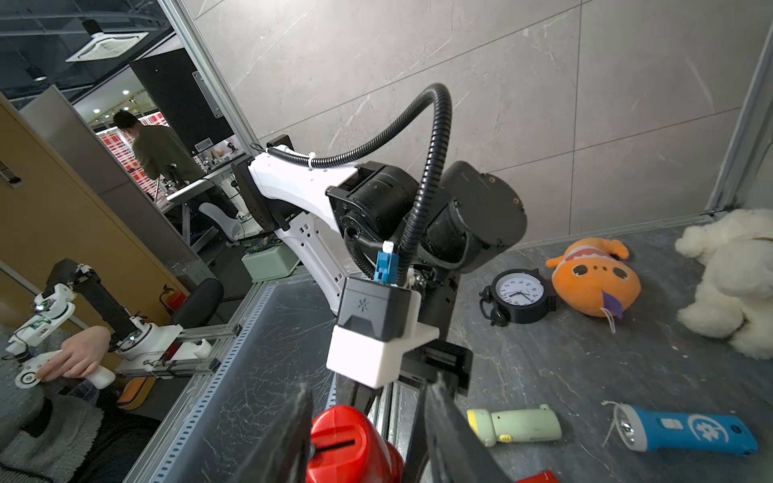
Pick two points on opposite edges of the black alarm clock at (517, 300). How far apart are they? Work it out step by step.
True size ≈ 10.8 cm
Edges: (514, 269), (520, 324)
Apparent size = √((520 - 514)² + (324 - 269)²) = 55 px
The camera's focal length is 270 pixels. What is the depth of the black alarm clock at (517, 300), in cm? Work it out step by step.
Depth = focal length · true size / apparent size = 270 · 10.8 / 55 = 53.0 cm
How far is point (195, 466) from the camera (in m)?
0.556
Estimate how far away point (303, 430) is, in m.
0.081
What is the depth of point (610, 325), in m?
0.433
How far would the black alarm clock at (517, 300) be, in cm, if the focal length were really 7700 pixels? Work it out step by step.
Depth = focal length · true size / apparent size = 7700 · 10.8 / 55 = 1512.0 cm
